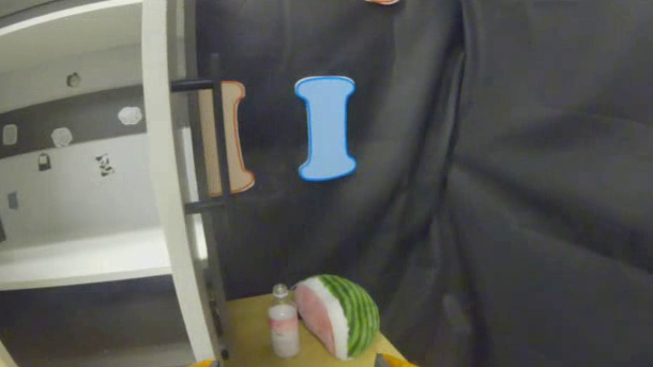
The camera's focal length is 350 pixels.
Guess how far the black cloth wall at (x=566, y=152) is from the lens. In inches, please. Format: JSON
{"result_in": 13.7}
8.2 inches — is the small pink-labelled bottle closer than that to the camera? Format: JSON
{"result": false}
